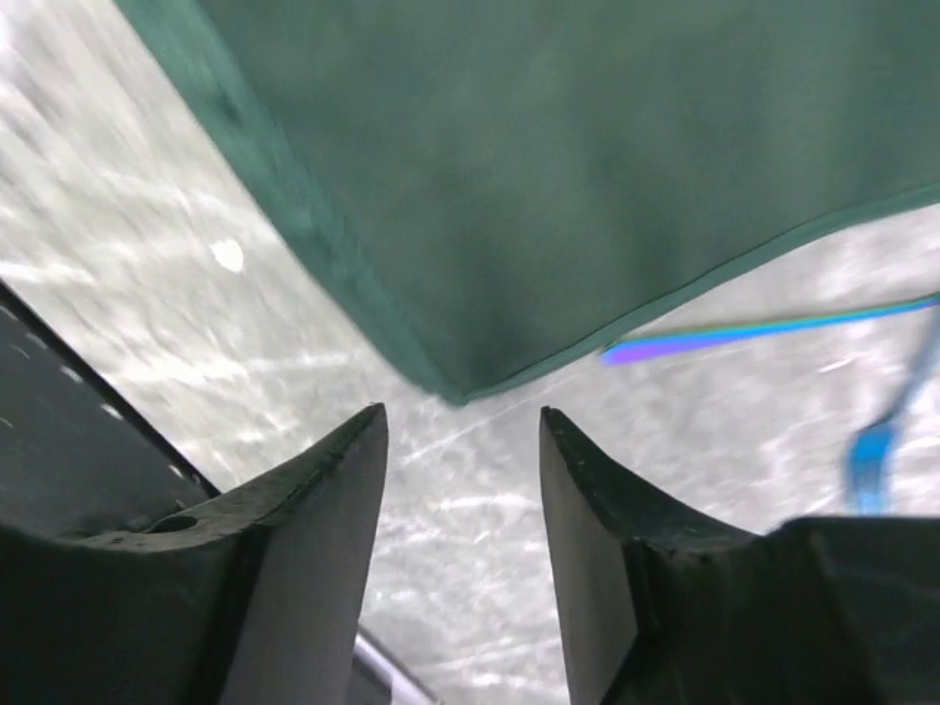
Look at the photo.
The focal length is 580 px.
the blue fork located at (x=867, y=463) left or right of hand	Right.
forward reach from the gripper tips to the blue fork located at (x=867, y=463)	3 inches.
